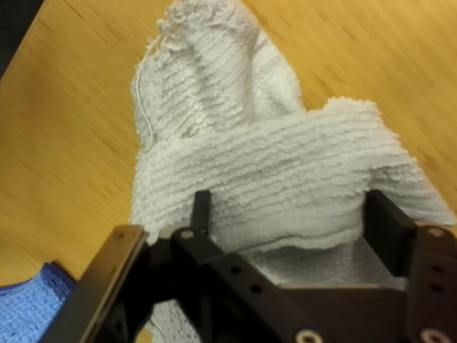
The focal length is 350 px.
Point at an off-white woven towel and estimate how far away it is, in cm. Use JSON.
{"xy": [287, 162], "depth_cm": 15.7}
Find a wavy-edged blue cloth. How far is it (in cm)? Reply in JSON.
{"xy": [6, 316], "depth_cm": 26.8}
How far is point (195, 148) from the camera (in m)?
0.163
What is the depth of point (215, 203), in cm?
16.0
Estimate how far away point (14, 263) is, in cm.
27.2
